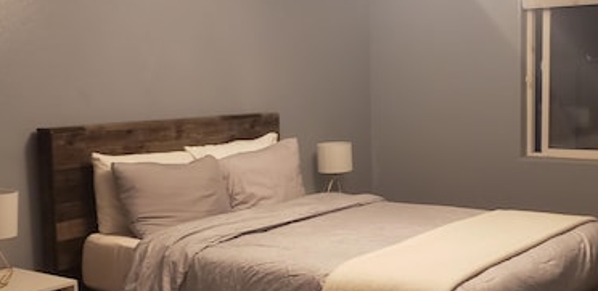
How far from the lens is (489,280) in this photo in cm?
270

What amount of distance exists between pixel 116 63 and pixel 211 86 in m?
0.67

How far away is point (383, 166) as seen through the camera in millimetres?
5755

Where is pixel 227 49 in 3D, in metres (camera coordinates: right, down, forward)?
(-0.40, -0.54, 4.64)

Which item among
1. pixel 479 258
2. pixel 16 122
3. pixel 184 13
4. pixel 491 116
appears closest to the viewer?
pixel 479 258

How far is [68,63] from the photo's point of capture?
12.5 ft

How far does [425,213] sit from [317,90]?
1.55 meters

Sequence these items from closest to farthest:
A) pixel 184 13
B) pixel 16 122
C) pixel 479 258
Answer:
pixel 479 258, pixel 16 122, pixel 184 13

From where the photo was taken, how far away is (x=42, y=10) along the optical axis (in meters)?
3.69

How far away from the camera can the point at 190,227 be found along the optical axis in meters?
3.48

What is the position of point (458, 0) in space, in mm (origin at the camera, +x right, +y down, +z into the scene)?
(1017, -919, 5262)

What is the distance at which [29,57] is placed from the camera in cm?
364

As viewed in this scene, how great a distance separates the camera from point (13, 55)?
357 cm

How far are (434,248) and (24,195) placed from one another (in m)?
1.81

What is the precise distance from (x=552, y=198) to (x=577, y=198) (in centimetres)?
16

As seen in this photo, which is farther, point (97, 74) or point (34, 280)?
point (97, 74)

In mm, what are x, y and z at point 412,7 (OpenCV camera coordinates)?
(751, -914, 5483)

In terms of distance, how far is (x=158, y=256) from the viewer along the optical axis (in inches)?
131

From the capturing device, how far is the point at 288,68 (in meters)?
5.07

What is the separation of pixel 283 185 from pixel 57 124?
3.93ft

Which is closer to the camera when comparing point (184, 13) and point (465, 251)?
point (465, 251)

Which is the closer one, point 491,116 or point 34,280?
point 34,280

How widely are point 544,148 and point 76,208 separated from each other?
9.53 ft
